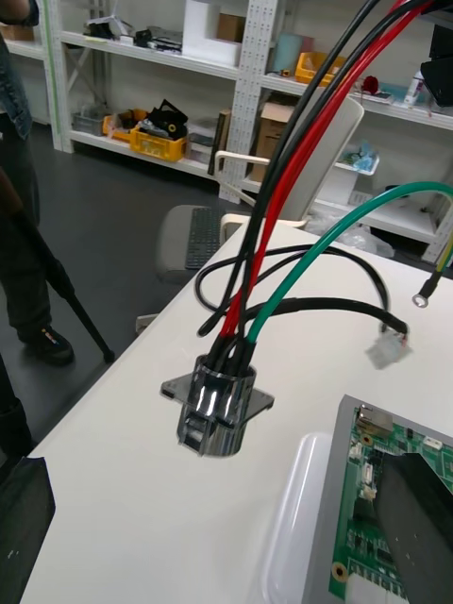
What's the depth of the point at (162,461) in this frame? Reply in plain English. The distance from the camera to the point at (162,461) comes out to 0.39 m.
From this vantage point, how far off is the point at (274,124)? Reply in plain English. The camera sees the point at (274,124) at a depth of 2.24 m.
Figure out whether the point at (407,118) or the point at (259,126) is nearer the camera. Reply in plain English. The point at (259,126) and the point at (407,118) differ in depth, and the closer of them is the point at (407,118).
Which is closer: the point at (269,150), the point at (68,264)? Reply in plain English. In the depth comparison of the point at (269,150) and the point at (68,264), the closer one is the point at (68,264).
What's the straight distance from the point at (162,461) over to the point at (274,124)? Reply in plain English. Straight-line distance, the point at (162,461) to the point at (274,124): 2.25 m.
